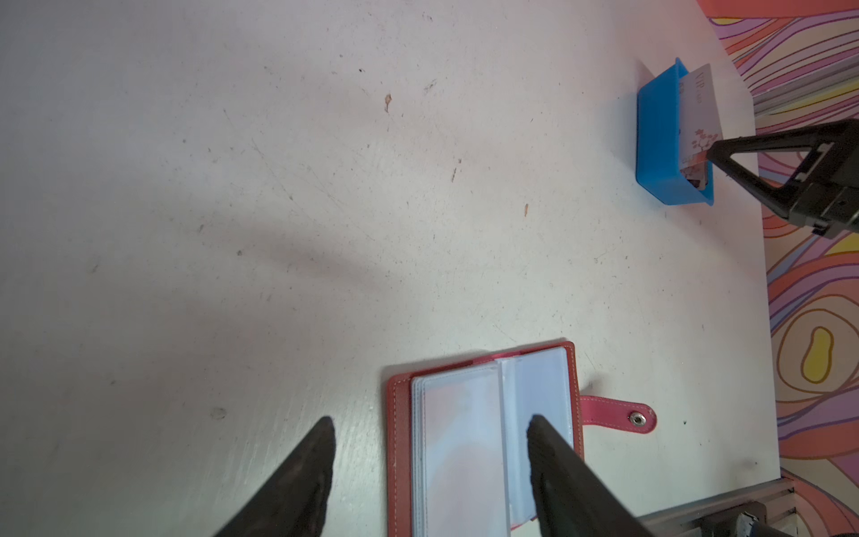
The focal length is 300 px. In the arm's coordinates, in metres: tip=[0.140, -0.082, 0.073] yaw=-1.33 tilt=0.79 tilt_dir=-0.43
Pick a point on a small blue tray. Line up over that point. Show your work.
Small blue tray: at (657, 163)
Spot straight below the gripper: (356, 388)
Offset right in the picture ≈ 0.301 m
Offset up in the picture ≈ 0.173 m
Picture right, in the arm's axes = (cos(yaw), sin(yaw)) = (cos(-1.33), sin(-1.33)) = (0.238, -0.971)
Picture up, in the arm's axes = (-sin(yaw), cos(yaw)) = (0.971, 0.238)
Move = offset right · picture right + offset up · picture up = 0.301 · (0.238, -0.971) + 0.173 · (0.971, 0.238) = (0.240, -0.251) m
Goal = tip + move = (0.140, -0.082) + (0.240, -0.251) = (0.380, -0.333) m
Length of the move = √(0.240² + (-0.251)²) = 0.347 m
Already lined up (within 0.02 m)? 0.347 ≥ 0.02, so no
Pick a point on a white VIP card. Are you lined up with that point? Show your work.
White VIP card: at (699, 112)
Spot straight below the gripper: (356, 388)
Offset right in the picture ≈ 0.318 m
Offset up in the picture ≈ 0.214 m
Picture right, in the arm's axes = (cos(yaw), sin(yaw)) = (cos(-1.33), sin(-1.33)) = (0.238, -0.971)
Picture up, in the arm's axes = (-sin(yaw), cos(yaw)) = (0.971, 0.238)
Move = offset right · picture right + offset up · picture up = 0.318 · (0.238, -0.971) + 0.214 · (0.971, 0.238) = (0.283, -0.258) m
Goal = tip + move = (0.140, -0.082) + (0.283, -0.258) = (0.423, -0.340) m
Length of the move = √(0.283² + (-0.258)²) = 0.383 m
Lined up (within 0.02 m)? 0.383 ≥ 0.02, so no
